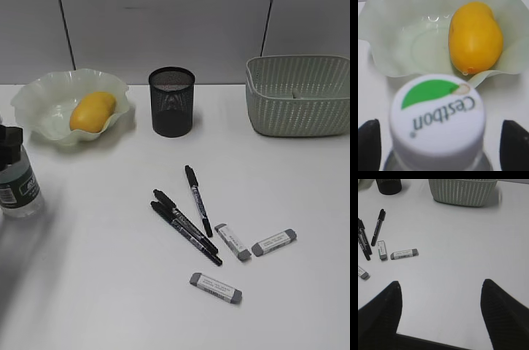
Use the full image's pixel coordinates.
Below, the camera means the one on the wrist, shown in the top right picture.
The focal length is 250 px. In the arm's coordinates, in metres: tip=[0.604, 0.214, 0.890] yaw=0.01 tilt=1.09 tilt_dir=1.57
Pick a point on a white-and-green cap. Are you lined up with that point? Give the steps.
White-and-green cap: pixel (438, 113)
Going straight down, the gripper lands at: (439, 145)
Error right in the picture ≈ -0.002 m
Error up in the picture ≈ -0.007 m (measured parallel to the ground, though from here the point appears above the landing spot)
Picture right, in the arm's axes = (cos(yaw), sin(yaw)) = (cos(0.01), sin(0.01)) = (1.000, 0.010)
Picture up, in the arm's axes = (-sin(yaw), cos(yaw)) = (-0.010, 1.000)
Move = error right · picture right + error up · picture up = -0.002 · (1.000, 0.010) + (-0.007) · (-0.010, 1.000) = (-0.002, -0.007) m
New position = tip + move = (0.604, 0.214) + (-0.002, -0.007) = (0.602, 0.207) m
Length of the move = √((-0.002)² + (-0.007)²) = 0.007 m
Lined up (within 0.02 m)? 0.007 < 0.02, so yes
